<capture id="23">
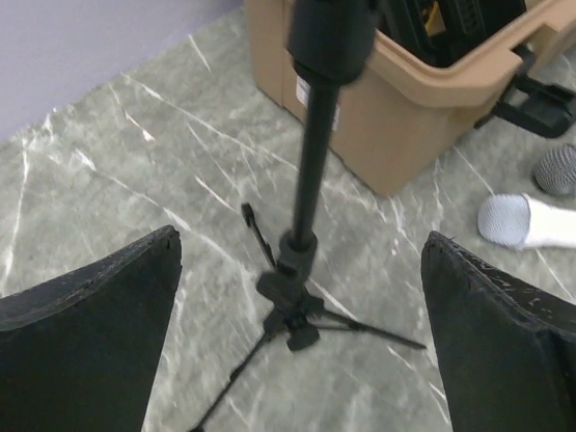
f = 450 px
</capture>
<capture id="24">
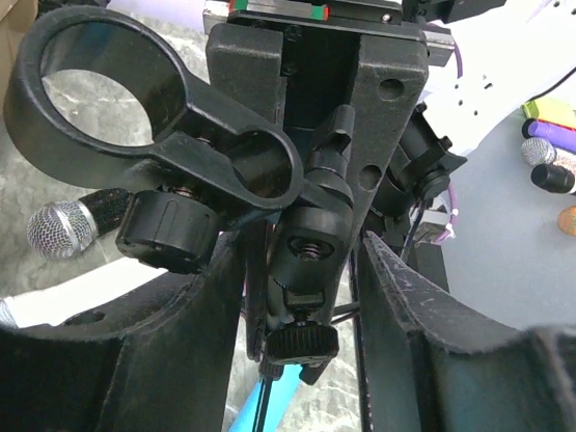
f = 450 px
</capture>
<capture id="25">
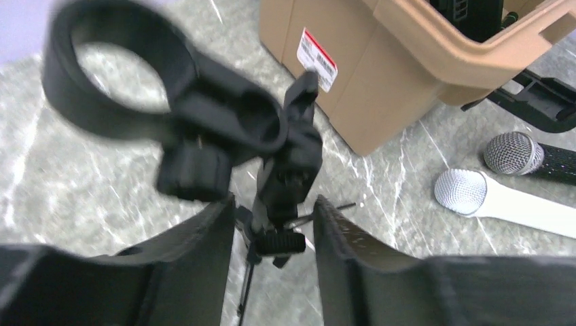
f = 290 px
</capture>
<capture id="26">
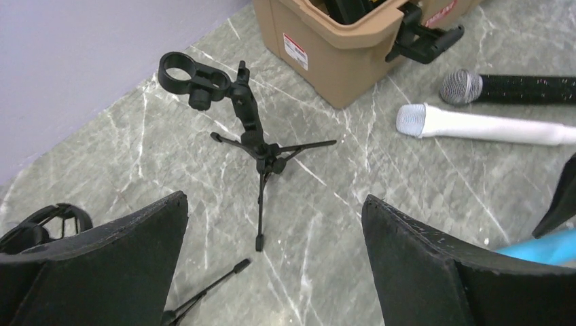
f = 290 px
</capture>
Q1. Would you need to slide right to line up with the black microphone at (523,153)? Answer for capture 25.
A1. yes

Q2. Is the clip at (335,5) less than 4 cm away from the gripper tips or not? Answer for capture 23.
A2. no

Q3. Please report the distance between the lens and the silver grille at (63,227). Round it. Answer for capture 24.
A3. about 37 cm

